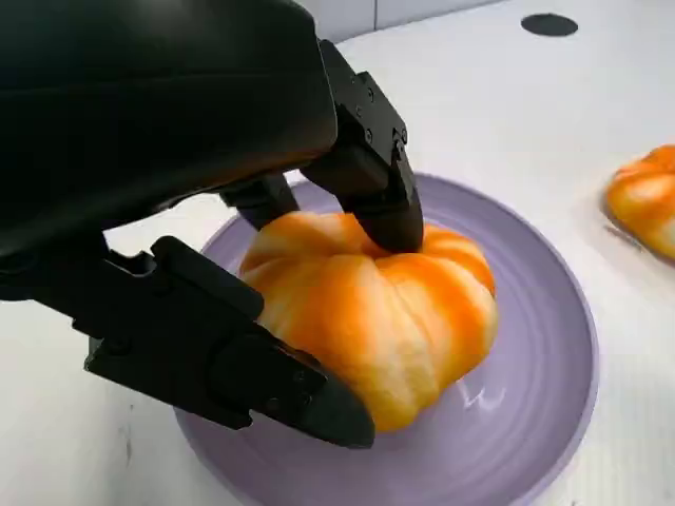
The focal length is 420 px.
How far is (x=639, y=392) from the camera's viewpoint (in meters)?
0.191

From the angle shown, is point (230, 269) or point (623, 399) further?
point (230, 269)

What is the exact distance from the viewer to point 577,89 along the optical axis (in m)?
0.344

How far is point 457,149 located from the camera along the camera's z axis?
305mm

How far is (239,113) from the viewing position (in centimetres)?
6.6

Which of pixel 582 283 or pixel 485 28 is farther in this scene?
pixel 485 28

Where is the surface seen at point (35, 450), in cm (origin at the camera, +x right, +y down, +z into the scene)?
(-14.2, 9.1, 19.0)

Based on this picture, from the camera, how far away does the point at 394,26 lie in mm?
434

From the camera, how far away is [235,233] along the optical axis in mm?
233

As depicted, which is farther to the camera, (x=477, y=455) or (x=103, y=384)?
(x=103, y=384)

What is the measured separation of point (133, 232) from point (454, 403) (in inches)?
8.74

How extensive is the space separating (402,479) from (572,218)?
0.615 ft

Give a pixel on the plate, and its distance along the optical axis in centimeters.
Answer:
(528, 421), 17.9 centimeters

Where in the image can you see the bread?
[389, 316]

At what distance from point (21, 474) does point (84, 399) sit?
3.7 centimetres

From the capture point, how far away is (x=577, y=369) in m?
0.183

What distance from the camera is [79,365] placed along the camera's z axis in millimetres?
215

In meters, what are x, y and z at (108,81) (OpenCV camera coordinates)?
(-0.031, -0.023, 0.055)

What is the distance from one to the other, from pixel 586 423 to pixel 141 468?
18.8 cm
